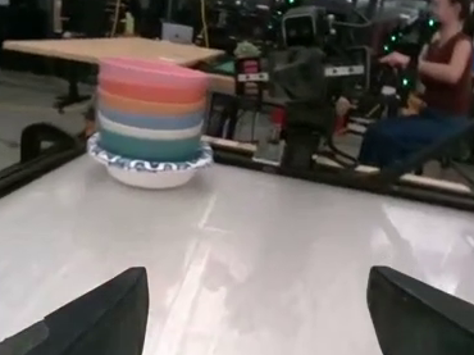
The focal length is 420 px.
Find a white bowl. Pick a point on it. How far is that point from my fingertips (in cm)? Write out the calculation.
Where the fingertips would meet: pixel (258, 287), depth ≈ 11.0 cm
White bowl: pixel (141, 173), depth ≈ 57.2 cm
Ahead = object depth − fingertip depth = 57.2 − 11.0 = 46.2 cm
Right of the fingertips ≈ -11.8 cm
Down from the fingertips ≈ -7.6 cm
Total distance = √(ahead² + right² + down²) = √(46.2² + (-11.8)² + (-7.6)²) = 48.3 cm
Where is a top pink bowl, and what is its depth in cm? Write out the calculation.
Location: (160, 74)
Edge pixels: (99, 68), (206, 81)
Span in pixels = √((206 − 99)² + (81 − 68)²) = 108 px
Physical span ≈ 14.4 cm
Depth = focal length × physical span ÷ span in pixels = 420 × 14.4 ÷ 108 = 56.0 cm
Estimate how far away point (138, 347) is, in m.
0.10
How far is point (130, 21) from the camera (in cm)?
350.4
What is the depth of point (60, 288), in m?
0.38
